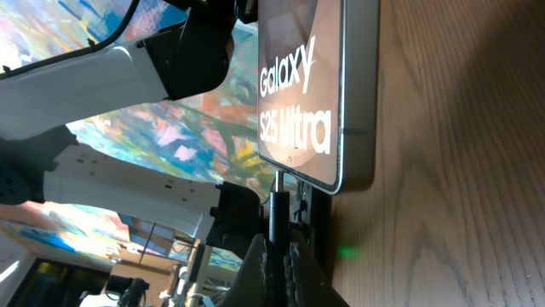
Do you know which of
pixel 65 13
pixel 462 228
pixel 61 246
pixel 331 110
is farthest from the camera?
pixel 61 246

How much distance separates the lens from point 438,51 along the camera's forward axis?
312mm

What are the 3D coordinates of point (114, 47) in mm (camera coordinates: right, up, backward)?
(-134, 90, -237)

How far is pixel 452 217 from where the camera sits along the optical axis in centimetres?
22.8

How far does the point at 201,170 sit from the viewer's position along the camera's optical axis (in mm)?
1432

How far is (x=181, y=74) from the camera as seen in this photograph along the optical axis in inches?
9.49

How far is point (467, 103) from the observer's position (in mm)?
252

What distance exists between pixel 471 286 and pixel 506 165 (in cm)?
9.2

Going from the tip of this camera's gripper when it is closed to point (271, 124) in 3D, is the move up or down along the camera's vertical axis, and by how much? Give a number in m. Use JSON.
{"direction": "up", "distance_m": 0.046}

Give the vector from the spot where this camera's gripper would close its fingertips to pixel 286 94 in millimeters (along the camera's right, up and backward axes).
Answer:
(6, 55, -1)

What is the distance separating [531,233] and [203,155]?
1.257 m

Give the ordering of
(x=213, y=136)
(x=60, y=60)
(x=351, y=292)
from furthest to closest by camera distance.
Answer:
(x=213, y=136) → (x=351, y=292) → (x=60, y=60)

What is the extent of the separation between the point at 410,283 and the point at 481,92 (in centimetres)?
18.0

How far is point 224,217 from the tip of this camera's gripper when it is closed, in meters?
0.267

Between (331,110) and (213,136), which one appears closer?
(331,110)

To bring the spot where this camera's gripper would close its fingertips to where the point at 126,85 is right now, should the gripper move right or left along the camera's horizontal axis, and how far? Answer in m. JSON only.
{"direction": "left", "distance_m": 0.130}

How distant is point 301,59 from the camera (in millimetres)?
80

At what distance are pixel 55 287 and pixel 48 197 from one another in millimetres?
4465

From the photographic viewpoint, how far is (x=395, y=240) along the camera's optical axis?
0.279m

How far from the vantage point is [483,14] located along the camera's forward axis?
0.269m

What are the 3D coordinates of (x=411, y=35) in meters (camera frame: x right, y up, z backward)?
(0.192, 0.158, -0.371)

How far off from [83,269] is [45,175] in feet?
14.576

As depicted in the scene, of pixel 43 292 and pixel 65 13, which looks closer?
pixel 65 13

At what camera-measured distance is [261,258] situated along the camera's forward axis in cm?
7.8

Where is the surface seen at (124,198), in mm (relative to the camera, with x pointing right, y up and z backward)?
(-169, -54, -321)

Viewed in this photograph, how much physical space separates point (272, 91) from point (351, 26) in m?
0.058

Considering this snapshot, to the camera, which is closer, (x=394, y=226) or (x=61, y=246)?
(x=394, y=226)
